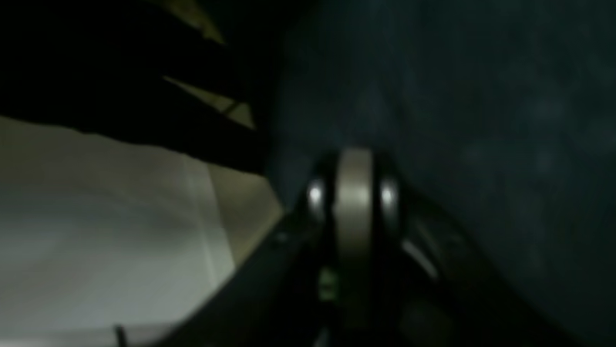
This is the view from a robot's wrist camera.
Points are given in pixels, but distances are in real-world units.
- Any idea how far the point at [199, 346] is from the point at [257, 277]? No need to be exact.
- That's roughly 0.02 m.
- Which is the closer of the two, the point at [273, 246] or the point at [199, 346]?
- The point at [199, 346] is closest.
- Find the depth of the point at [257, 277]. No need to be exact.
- The camera is 0.07 m from the point at [257, 277].
